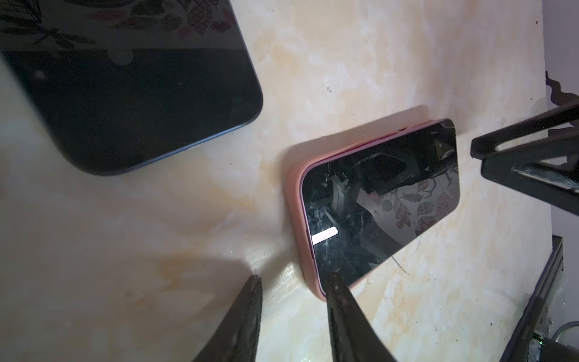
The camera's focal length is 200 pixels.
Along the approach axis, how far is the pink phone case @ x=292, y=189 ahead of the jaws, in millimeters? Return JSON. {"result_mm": 25}
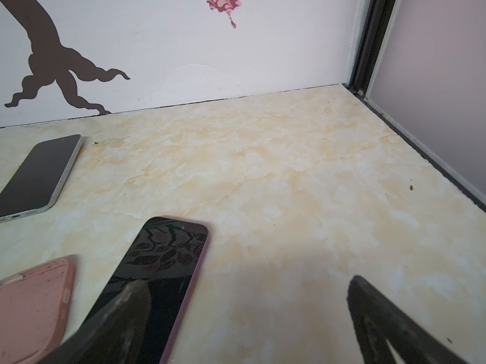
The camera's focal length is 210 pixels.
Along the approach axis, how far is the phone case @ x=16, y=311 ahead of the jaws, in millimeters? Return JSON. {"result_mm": 43}
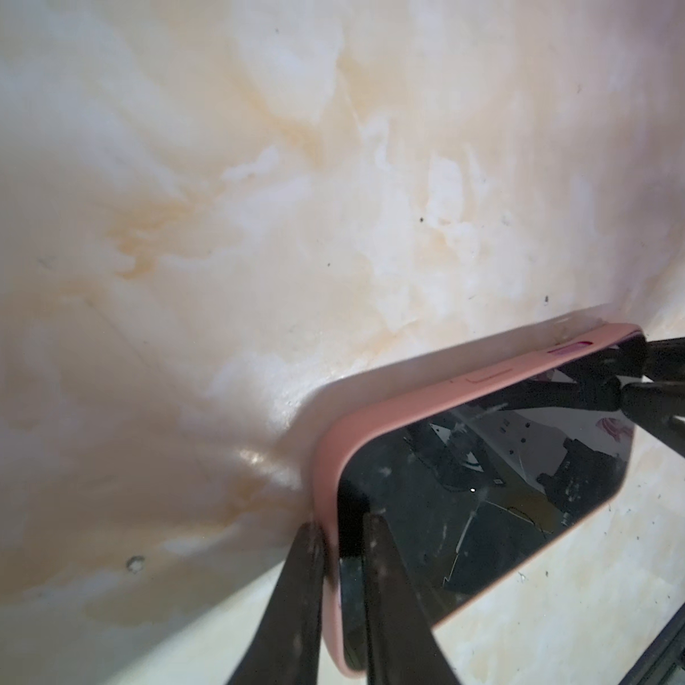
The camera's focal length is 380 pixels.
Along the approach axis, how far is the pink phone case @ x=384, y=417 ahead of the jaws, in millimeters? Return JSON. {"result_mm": 14}
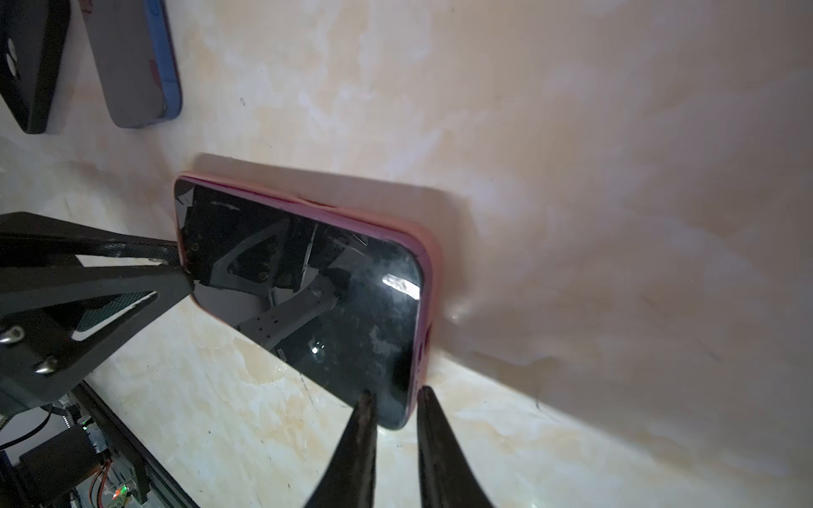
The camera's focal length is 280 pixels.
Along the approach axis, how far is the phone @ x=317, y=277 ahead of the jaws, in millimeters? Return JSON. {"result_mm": 29}
